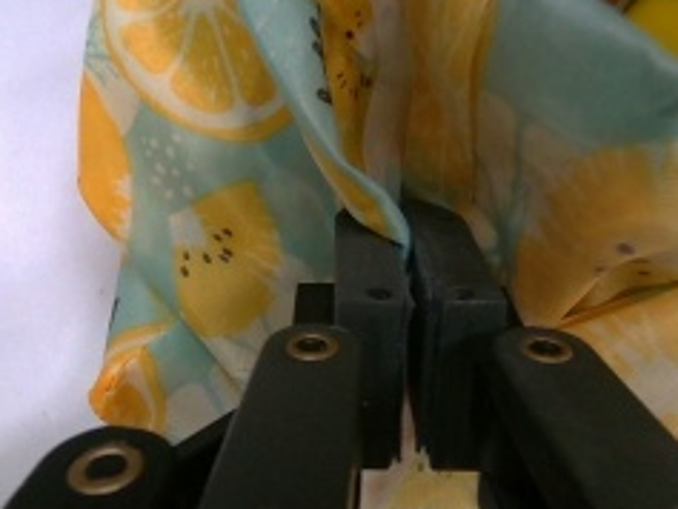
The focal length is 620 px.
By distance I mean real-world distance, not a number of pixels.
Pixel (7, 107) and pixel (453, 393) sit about 129 mm from each other.
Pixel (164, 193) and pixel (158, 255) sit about 11 mm from each other.
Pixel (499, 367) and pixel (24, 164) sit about 122 mm from each other.
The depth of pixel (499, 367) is 71 mm.
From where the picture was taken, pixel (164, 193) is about 102 mm away.
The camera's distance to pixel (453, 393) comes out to 82 mm.
